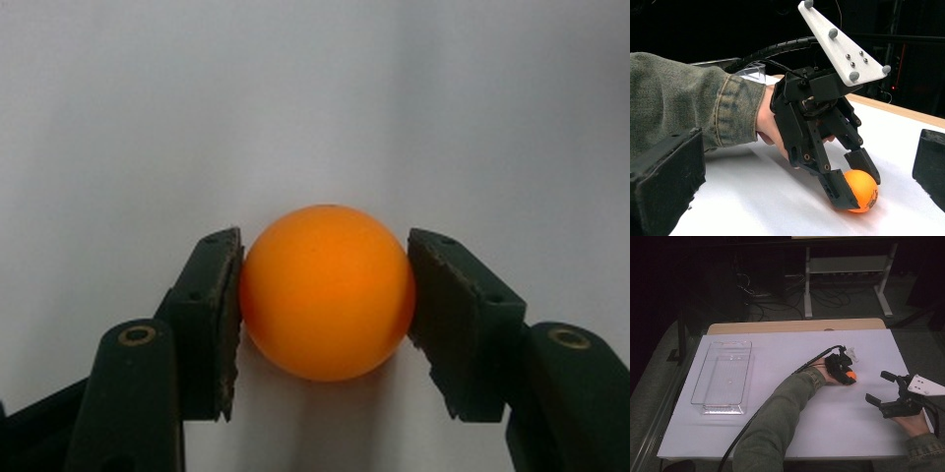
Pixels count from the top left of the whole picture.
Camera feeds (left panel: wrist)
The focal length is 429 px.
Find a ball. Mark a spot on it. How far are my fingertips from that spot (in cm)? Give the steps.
Where the fingertips would meet: at (324, 263), depth ≈ 11.4 cm
Ball: at (327, 292), depth ≈ 7.3 cm
Forward = object depth - fingertip depth = 7.3 - 11.4 = -4.1 cm
Right of the fingertips ≈ -0.3 cm
Down from the fingertips ≈ 0.2 cm
Total distance = √(forward² + right² + down²) = √((-4.1)² + (-0.3)² + 0.2²) = 4.1 cm
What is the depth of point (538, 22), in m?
0.156
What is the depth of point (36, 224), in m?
0.129
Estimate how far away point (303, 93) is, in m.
0.146
